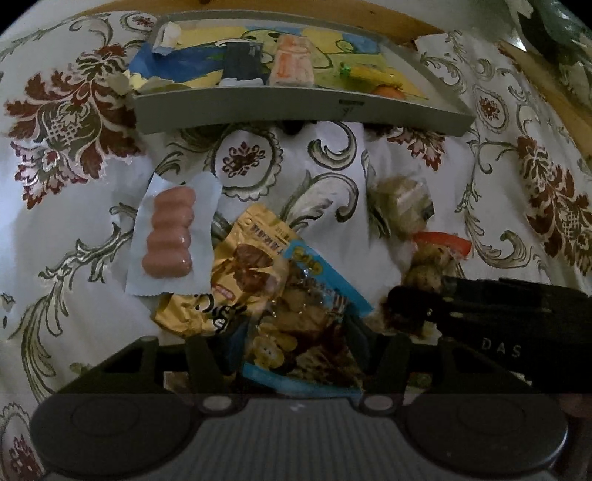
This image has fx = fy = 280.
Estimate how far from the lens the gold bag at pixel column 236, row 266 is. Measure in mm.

The depth is 171 millimetres.

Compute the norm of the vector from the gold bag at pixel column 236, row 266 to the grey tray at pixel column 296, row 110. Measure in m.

approx 0.130 metres

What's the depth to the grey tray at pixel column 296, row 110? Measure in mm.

The camera is 195 millimetres from the grey tray at pixel column 296, row 110.

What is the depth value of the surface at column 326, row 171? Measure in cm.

Maybe 19.2 centimetres.

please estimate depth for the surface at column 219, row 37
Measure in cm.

26.3 centimetres or so.

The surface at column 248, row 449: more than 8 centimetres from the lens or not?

Nope.

